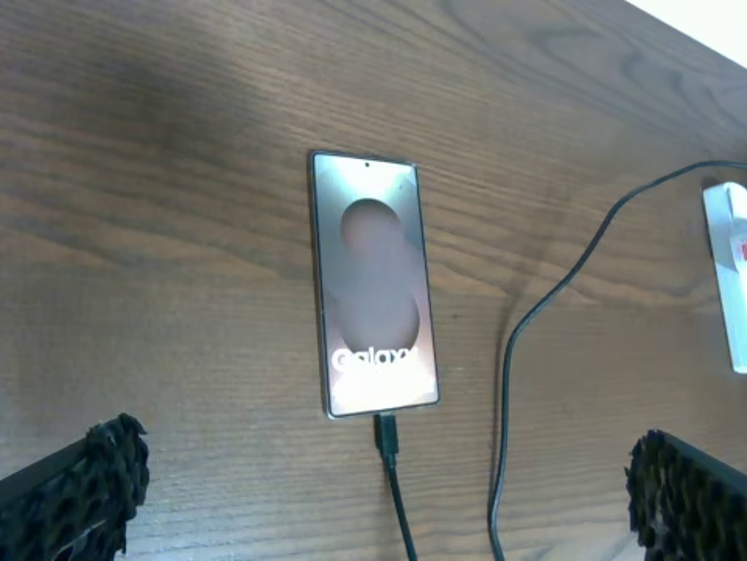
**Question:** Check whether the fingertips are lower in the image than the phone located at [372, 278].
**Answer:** Yes.

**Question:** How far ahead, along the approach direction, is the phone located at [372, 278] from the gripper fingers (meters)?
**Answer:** Around 0.222 meters to go.

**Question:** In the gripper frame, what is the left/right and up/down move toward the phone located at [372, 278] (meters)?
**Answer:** It's 0.010 meters left and 0.069 meters down.

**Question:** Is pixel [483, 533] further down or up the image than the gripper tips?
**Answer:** In the image, pixel [483, 533] appears further down.

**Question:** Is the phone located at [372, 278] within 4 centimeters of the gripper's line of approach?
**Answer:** No.

